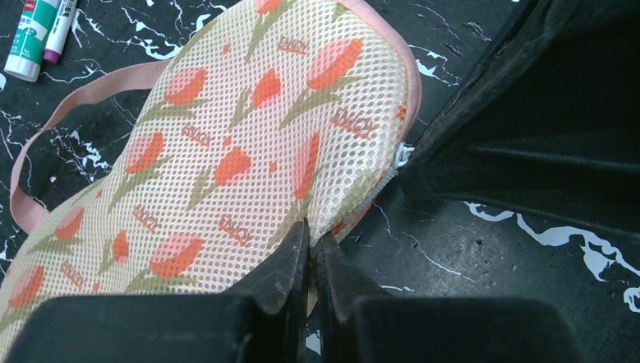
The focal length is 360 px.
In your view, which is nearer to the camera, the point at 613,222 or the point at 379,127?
the point at 613,222

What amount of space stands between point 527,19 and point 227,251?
0.450 ft

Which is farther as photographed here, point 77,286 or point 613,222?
point 77,286

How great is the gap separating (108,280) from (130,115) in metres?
0.133

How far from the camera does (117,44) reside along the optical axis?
0.275 meters

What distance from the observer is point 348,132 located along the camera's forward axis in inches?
5.30

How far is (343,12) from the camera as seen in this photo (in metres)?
0.162

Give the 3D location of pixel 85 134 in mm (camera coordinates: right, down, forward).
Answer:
(-177, -35, 265)

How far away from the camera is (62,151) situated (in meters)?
0.265

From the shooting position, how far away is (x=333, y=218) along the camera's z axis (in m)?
0.125

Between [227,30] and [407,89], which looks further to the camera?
[227,30]

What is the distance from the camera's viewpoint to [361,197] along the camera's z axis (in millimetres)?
125

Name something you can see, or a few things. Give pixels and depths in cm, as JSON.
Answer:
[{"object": "pink loop strap", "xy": [98, 89], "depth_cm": 26.6}]

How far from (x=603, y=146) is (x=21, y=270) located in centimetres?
28.9

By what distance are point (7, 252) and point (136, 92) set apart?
0.151 m

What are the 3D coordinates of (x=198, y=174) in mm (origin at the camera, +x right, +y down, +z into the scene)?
(-62, -3, 181)

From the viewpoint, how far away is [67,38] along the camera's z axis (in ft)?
0.919

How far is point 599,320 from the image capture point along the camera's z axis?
0.212 meters
